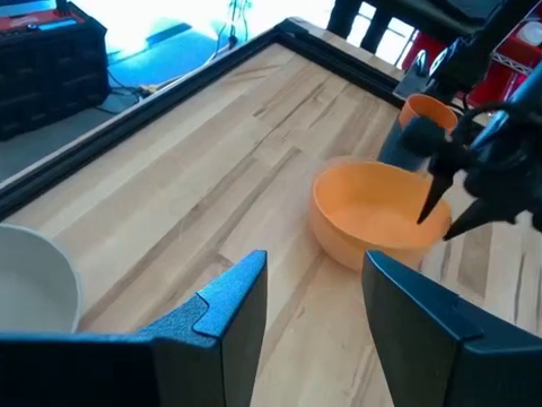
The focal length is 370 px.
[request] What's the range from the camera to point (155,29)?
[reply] 2.336 m
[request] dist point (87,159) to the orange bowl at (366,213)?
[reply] 0.378 m
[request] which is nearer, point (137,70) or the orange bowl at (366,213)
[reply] the orange bowl at (366,213)
